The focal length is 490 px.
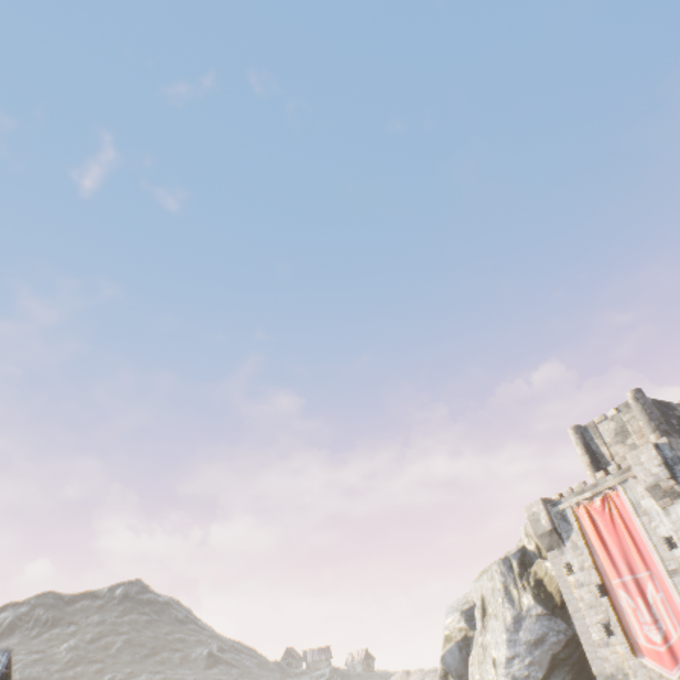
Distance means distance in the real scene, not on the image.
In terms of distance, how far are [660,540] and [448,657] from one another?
70.0 ft

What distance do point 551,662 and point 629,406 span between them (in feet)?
54.8

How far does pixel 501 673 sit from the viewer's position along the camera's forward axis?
2968 cm

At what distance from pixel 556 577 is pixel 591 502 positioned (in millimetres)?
5209

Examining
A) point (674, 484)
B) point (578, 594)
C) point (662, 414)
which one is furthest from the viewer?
point (662, 414)

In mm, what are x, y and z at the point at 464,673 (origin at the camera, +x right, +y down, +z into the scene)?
(9709, 26293, 36221)

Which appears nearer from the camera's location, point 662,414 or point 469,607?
point 662,414

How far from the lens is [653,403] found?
106 ft

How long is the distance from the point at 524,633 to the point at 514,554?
217 inches

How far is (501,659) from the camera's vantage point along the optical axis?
30069mm

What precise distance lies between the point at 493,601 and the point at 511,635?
11.0 ft

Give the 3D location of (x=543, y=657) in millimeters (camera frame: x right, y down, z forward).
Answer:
(12399, 19595, 28511)

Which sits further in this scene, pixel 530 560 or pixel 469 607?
pixel 469 607

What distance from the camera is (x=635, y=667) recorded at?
23.7m

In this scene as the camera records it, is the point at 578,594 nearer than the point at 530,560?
Yes

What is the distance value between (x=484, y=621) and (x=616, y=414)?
17.5 meters

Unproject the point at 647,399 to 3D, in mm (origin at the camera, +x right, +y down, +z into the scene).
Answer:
(19403, 4031, 31321)

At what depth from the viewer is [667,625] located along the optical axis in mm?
22908

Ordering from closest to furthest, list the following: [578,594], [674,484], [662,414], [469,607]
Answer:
[674,484]
[578,594]
[662,414]
[469,607]

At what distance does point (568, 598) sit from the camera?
27.4 m

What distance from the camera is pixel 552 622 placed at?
29101mm

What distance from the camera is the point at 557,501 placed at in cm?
2935

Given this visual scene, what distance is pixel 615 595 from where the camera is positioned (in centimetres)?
2521
